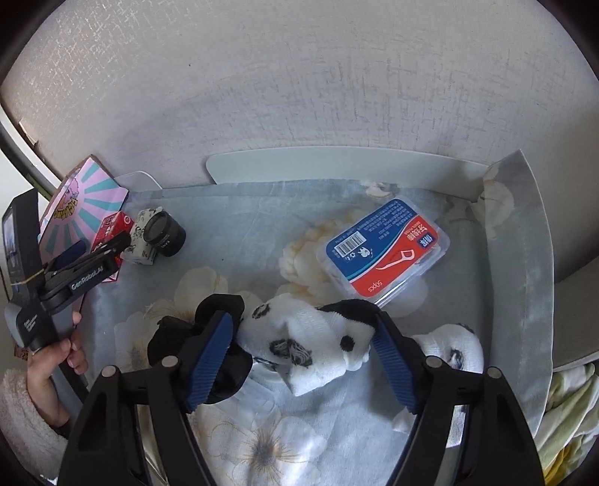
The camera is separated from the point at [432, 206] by 15.6 cm.
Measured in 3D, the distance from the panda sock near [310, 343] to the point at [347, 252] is 6.1 cm.
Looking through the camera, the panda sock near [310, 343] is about 8.8 cm away.
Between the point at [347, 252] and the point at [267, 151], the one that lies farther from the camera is the point at [267, 151].
